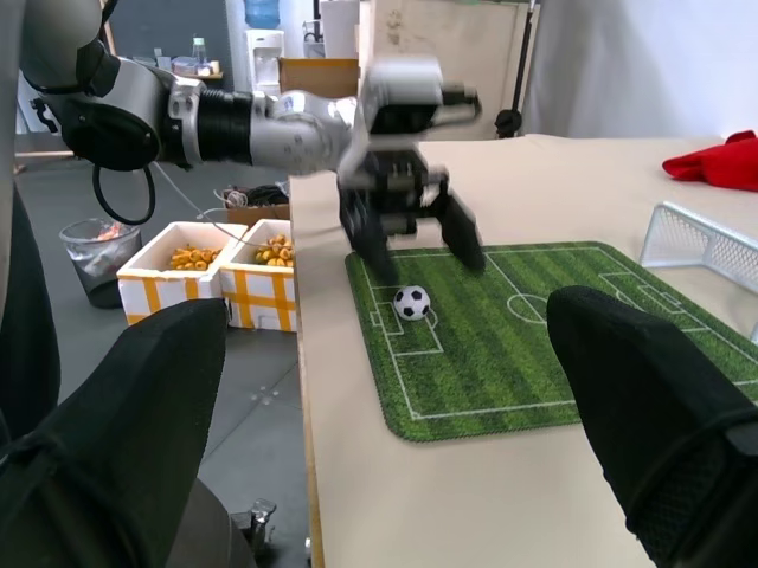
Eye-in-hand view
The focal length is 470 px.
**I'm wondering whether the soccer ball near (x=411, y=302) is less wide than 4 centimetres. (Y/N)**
Y.

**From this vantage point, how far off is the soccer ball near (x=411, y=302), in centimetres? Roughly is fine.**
29 centimetres.

